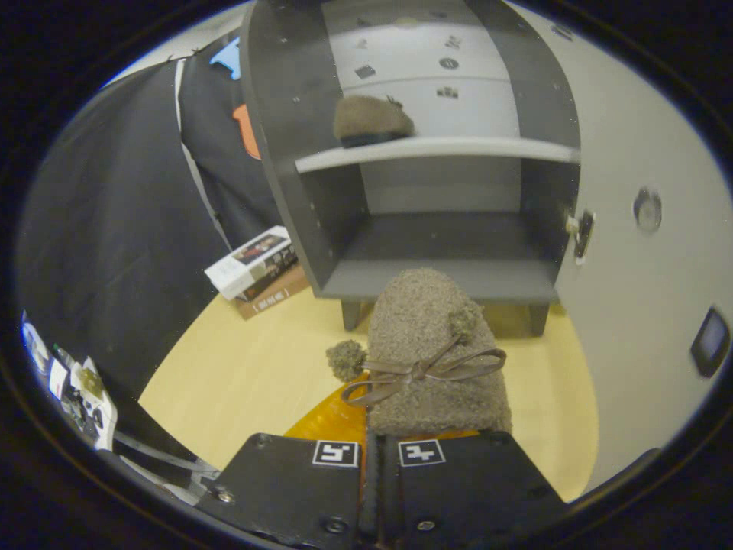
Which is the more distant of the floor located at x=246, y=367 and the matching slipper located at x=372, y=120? The floor, it's more distant.
